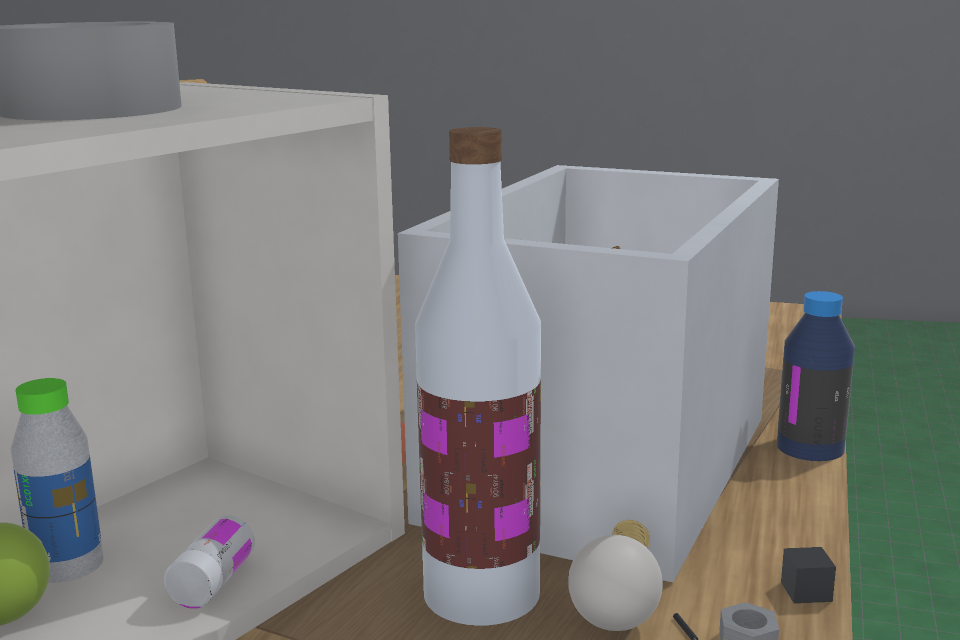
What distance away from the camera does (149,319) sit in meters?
0.801

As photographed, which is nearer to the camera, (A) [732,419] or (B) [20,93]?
(B) [20,93]

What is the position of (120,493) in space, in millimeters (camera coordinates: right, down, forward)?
(-272, 131, 806)

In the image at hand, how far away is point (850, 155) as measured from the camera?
3.202m

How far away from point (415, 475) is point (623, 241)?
0.315 m

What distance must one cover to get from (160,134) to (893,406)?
8.017ft

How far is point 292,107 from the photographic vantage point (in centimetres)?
62.5

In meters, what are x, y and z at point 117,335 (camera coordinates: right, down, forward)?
(-0.265, 0.011, 0.780)

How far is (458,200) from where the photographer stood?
609 millimetres

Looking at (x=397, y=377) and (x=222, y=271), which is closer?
(x=397, y=377)

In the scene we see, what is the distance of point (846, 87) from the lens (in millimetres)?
3147

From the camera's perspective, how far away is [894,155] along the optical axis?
10.426 ft

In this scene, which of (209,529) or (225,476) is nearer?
(209,529)

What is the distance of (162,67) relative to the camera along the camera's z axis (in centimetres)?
60.5

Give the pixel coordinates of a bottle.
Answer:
(816, 382)

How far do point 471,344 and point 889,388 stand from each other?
2419mm

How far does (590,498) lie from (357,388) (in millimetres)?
178

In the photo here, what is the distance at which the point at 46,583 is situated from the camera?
0.650m
